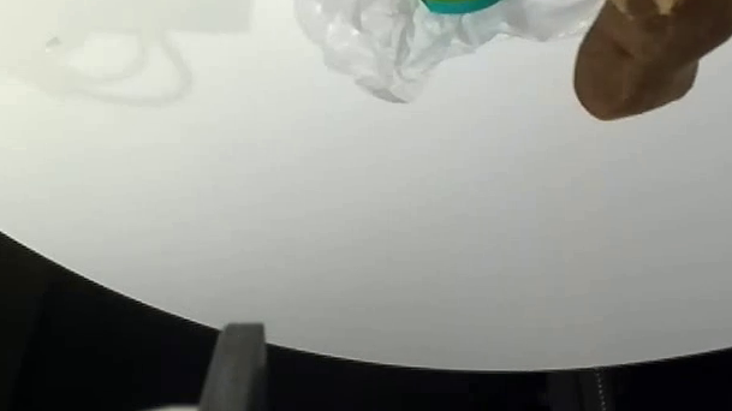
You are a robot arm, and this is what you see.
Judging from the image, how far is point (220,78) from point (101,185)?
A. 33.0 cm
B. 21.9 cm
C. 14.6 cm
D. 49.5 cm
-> C
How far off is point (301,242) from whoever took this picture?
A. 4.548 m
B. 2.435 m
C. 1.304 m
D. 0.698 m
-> D
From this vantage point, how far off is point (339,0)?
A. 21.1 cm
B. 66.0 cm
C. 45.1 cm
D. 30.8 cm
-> C
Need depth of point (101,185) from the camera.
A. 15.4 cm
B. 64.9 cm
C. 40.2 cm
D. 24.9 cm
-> B
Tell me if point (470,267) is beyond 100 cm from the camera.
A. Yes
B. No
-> B
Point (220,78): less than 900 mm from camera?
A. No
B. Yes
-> B
